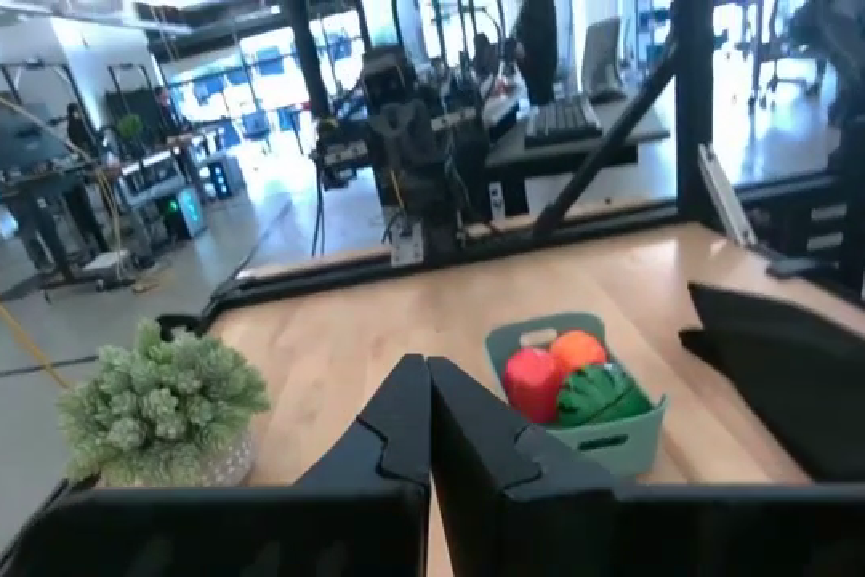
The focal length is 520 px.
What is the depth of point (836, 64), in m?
0.731
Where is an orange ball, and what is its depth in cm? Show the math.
Pixel: (577, 350)
Opposite edges: (554, 356), (599, 343)
Span in the image = √((599 − 554)² + (356 − 343)²) = 47 px
Actual span ≈ 3.8 cm
Distance = focal length × actual span / span in the image = 520 × 3.8 / 47 = 42.0 cm
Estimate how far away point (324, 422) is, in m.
0.502
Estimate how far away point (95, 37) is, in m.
4.709
